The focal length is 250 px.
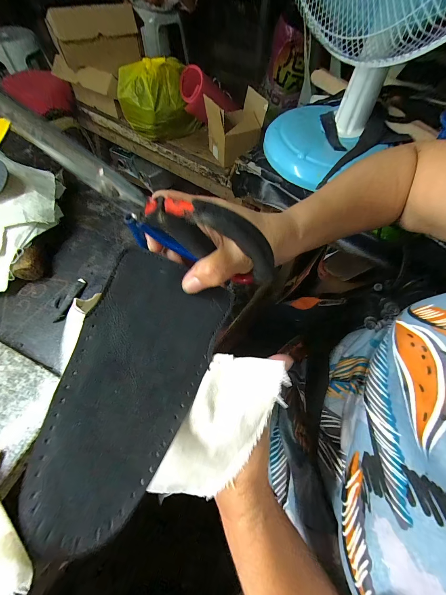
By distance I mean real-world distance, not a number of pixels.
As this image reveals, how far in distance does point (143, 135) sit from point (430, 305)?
1.074 metres

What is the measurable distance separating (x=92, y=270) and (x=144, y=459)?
0.251m

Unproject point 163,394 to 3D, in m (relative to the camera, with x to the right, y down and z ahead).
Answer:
(-0.038, 0.062, 0.159)

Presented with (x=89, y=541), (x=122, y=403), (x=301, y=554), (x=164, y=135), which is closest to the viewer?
(x=89, y=541)

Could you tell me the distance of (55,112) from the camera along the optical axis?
115.3 centimetres

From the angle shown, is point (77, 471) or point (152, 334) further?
point (152, 334)

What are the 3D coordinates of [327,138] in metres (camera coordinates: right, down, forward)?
(0.227, -0.345, 0.538)

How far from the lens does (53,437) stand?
0.128 m

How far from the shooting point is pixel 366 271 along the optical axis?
2.609 feet

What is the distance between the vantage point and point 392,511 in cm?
16.4

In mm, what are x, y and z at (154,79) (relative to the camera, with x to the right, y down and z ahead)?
(-214, -686, 780)

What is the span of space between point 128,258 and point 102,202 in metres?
0.258

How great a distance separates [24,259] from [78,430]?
0.253 metres

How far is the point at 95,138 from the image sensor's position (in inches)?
47.93

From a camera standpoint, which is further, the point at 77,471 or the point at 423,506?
the point at 423,506

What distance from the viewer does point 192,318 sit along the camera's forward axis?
188 mm

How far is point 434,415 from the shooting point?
165mm

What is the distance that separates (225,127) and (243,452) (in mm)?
848

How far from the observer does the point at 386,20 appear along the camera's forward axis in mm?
377

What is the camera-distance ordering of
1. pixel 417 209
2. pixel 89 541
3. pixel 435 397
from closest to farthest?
pixel 89 541 → pixel 435 397 → pixel 417 209

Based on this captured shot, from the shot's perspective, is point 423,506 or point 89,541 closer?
point 89,541

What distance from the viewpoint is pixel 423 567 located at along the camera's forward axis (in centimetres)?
14.1

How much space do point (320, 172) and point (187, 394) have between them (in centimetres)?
50.7
